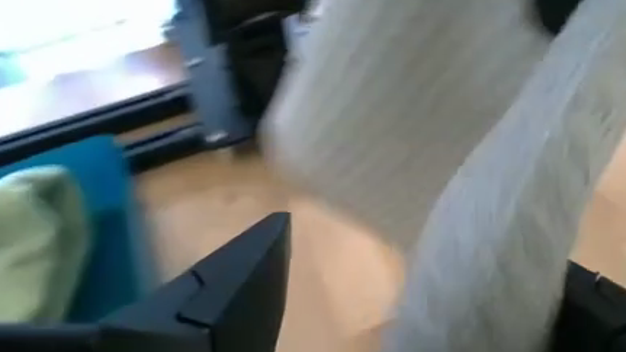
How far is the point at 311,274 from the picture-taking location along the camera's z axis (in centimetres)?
31.1

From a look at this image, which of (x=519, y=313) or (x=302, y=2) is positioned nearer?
(x=519, y=313)

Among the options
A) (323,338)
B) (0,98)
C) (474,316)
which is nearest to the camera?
(474,316)

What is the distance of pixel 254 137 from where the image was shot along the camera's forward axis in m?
0.376

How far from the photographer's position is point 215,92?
15.74 inches

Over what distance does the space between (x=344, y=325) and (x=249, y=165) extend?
6.00 inches

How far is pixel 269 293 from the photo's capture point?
0.280 feet

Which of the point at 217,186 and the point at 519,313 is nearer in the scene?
the point at 519,313

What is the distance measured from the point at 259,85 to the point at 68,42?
6.681 feet

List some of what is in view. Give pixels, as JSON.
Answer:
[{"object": "hanging towel", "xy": [450, 77]}]

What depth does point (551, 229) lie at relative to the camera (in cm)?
6.6

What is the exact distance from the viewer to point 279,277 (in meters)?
0.092

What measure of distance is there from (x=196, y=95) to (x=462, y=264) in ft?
1.195

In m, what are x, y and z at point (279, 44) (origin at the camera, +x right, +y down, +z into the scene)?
(-0.025, -0.100, 0.354)

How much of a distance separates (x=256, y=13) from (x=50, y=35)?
2191mm

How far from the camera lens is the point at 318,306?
0.296 metres

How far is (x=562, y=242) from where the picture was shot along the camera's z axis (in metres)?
0.067

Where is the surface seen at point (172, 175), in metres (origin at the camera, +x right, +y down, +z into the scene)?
(-0.112, -0.001, 0.383)
